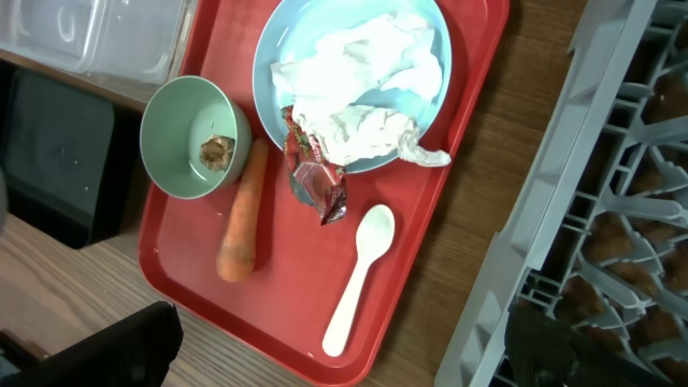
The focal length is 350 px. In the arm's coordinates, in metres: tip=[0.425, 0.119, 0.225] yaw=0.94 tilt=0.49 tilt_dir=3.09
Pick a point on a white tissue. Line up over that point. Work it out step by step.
White tissue: at (373, 55)
Going straight down, the gripper lands at: (412, 226)
Error right in the image ≈ -0.029 m
Error up in the image ≈ 0.142 m
Image right, in the arm's axes = (cos(yaw), sin(yaw)) = (cos(0.94), sin(0.94)) = (0.590, 0.808)
Image up, in the arm's axes = (-sin(yaw), cos(yaw)) = (-0.808, 0.590)
Move = error right · image right + error up · image up = -0.029 · (0.590, 0.808) + 0.142 · (-0.808, 0.590) = (-0.132, 0.060) m
Target = tip + move = (0.425, 0.119) + (-0.132, 0.060) = (0.293, 0.179) m
Distance to move = √((-0.132)² + 0.060²) = 0.145 m
Lined up before moving (within 0.02 m)? 0.145 ≥ 0.02, so no
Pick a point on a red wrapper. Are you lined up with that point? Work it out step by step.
Red wrapper: at (314, 182)
Going straight down, the gripper lands at: (412, 226)
Error right in the image ≈ -0.082 m
Error up in the image ≈ 0.039 m
Image right, in the arm's axes = (cos(yaw), sin(yaw)) = (cos(0.94), sin(0.94)) = (0.590, 0.808)
Image up, in the arm's axes = (-sin(yaw), cos(yaw)) = (-0.808, 0.590)
Move = error right · image right + error up · image up = -0.082 · (0.590, 0.808) + 0.039 · (-0.808, 0.590) = (-0.080, -0.043) m
Target = tip + move = (0.425, 0.119) + (-0.080, -0.043) = (0.345, 0.076) m
Distance to move = √((-0.080)² + (-0.043)²) = 0.091 m
Lined up (within 0.02 m)? 0.091 ≥ 0.02, so no
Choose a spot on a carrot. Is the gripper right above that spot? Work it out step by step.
Carrot: at (238, 248)
Going straight down, the gripper lands at: (412, 226)
Error right in the image ≈ -0.164 m
Error up in the image ≈ -0.026 m
Image right, in the arm's axes = (cos(yaw), sin(yaw)) = (cos(0.94), sin(0.94)) = (0.590, 0.808)
Image up, in the arm's axes = (-sin(yaw), cos(yaw)) = (-0.808, 0.590)
Move = error right · image right + error up · image up = -0.164 · (0.590, 0.808) + (-0.026) · (-0.808, 0.590) = (-0.076, -0.148) m
Target = tip + move = (0.425, 0.119) + (-0.076, -0.148) = (0.349, -0.029) m
Distance to move = √((-0.076)² + (-0.148)²) = 0.166 m
Lined up (within 0.02 m)? 0.166 ≥ 0.02, so no
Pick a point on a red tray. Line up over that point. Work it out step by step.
Red tray: at (273, 311)
Going straight down, the gripper lands at: (412, 226)
Error right in the image ≈ -0.144 m
Error up in the image ≈ -0.096 m
Image right, in the arm's axes = (cos(yaw), sin(yaw)) = (cos(0.94), sin(0.94)) = (0.590, 0.808)
Image up, in the arm's axes = (-sin(yaw), cos(yaw)) = (-0.808, 0.590)
Move = error right · image right + error up · image up = -0.144 · (0.590, 0.808) + (-0.096) · (-0.808, 0.590) = (-0.007, -0.173) m
Target = tip + move = (0.425, 0.119) + (-0.007, -0.173) = (0.418, -0.054) m
Distance to move = √((-0.007)² + (-0.173)²) = 0.173 m
Lined up before moving (within 0.02 m)? 0.173 ≥ 0.02, so no
